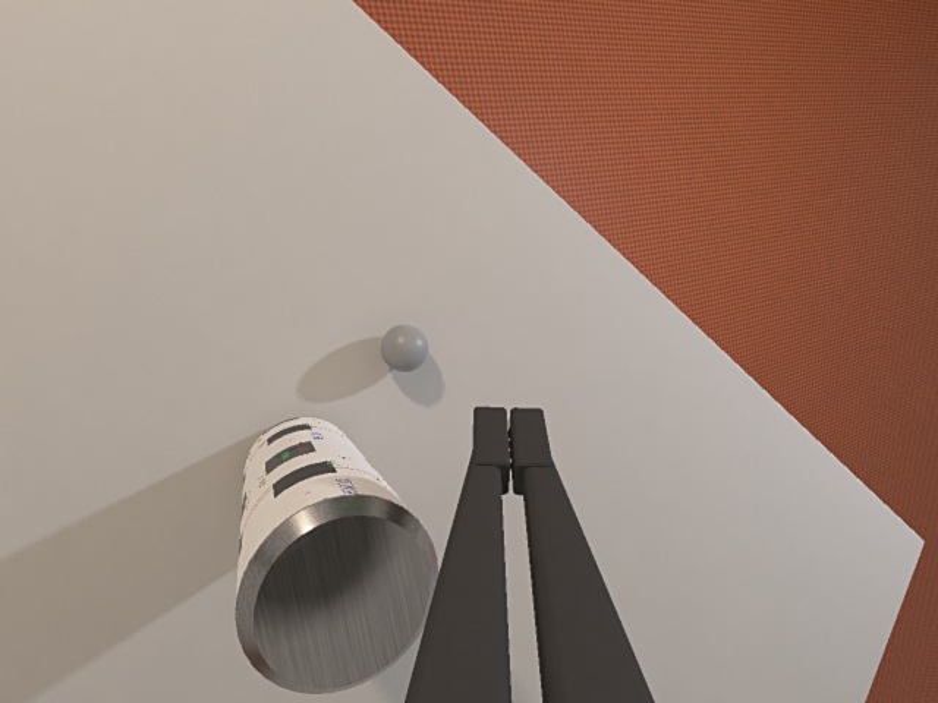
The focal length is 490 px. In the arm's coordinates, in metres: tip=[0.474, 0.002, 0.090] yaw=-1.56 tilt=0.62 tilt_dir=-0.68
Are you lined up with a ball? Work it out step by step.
Ball: at (405, 347)
Going straight down, the gripper lands at: (395, 380)
Gap right in the picture ≈ -0.002 m
Gap up in the picture ≈ 0.019 m
Picture right, in the arm's axes = (cos(yaw), sin(yaw)) = (cos(-1.56), sin(-1.56)) = (0.011, -1.000)
Picture up, in the arm's axes = (-sin(yaw), cos(yaw)) = (1.000, 0.011)
Move = gap right × picture right + gap up × picture up = -0.002 × (0.011, -1.000) + 0.019 × (1.000, 0.011) = (0.019, 0.002) m
New position = tip + move = (0.474, 0.002) + (0.019, 0.002) = (0.493, 0.004) m
Length of the move = √(0.019² + 0.002²) = 0.019 m
Lined up (within 0.02 m)? 0.019 < 0.02, so yes
